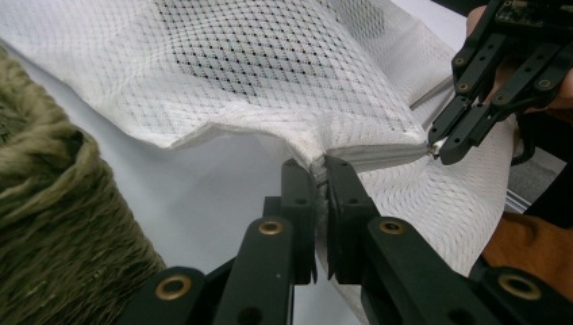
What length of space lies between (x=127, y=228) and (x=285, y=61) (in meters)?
0.12

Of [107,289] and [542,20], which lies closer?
[107,289]

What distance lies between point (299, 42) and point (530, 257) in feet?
1.03

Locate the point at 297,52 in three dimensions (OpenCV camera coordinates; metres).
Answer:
(0.006, -0.061, 0.161)

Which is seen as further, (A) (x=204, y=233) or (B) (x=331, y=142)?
(A) (x=204, y=233)

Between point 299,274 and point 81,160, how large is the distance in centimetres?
5.6

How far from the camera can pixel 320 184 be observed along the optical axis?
10.5cm

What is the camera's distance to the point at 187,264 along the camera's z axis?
0.524ft

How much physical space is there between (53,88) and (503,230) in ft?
1.43

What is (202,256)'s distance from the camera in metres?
0.16

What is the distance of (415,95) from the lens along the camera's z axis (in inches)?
10.81

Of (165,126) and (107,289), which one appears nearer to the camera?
(107,289)

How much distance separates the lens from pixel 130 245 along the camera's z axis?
9.2 centimetres

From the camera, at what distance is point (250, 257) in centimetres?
6.1

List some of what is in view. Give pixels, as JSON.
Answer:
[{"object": "mesh bag", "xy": [270, 75]}]

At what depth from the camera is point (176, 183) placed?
0.19 m

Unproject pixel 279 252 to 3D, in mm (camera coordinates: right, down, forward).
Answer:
(-2, 19, 63)

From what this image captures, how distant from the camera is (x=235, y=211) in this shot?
0.18m
